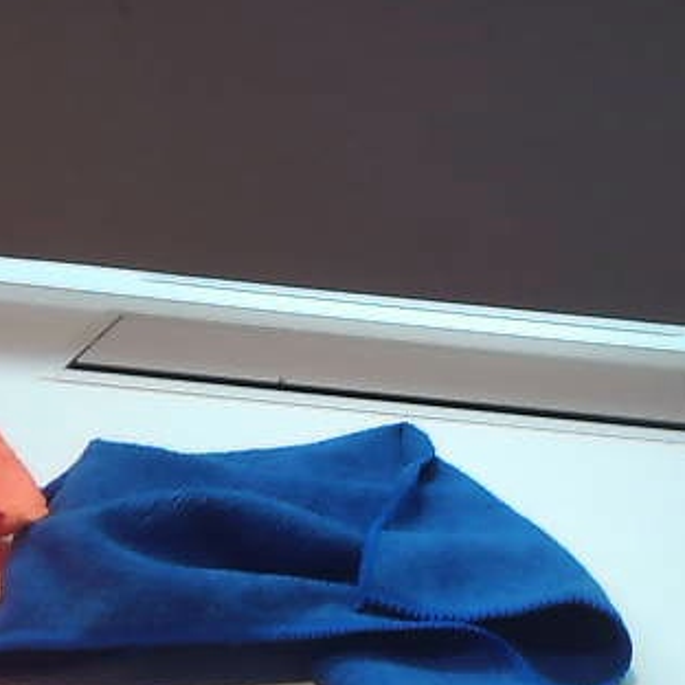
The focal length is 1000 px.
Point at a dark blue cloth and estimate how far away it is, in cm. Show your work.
Pixel: (347, 563)
Endpoints: (44, 519), (628, 645)
Apparent size = √((628 - 44)² + (645 - 519)²) = 597 px
Actual size ≈ 21.0 cm
Distance from the camera = focal length × actual size / apparent size = 1000 × 21.0 / 597 = 35.2 cm
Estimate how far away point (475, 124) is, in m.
0.620
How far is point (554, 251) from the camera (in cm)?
65.8
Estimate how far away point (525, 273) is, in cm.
66.5
